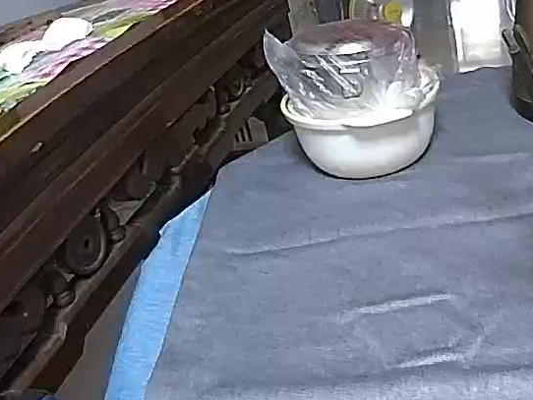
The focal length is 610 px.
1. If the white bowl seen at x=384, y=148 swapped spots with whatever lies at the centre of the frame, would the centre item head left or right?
right
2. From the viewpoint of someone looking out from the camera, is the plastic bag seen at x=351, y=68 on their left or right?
right
